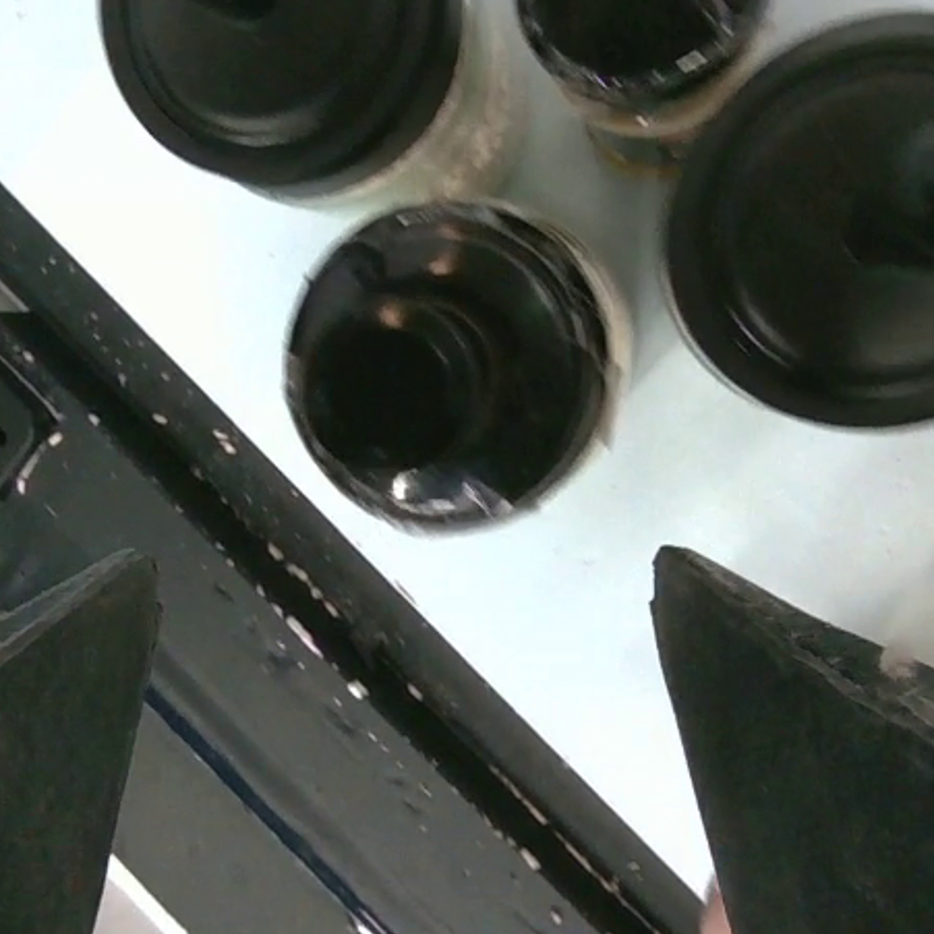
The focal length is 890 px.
(1) To spot the black cap @ [891, 220] near the beginning of an edge-to-edge sweep of the photo, should the sweep begin at the right or left edge?
Solution: Right.
(2) Cutting away the image from the top down, is the black-lidded jar @ [456, 365] gone before the black cap @ [891, 220]?
Solution: No.
(3) Counting pixel columns from the left edge, does the black cap @ [891, 220] come after the middle column?
Solution: Yes.
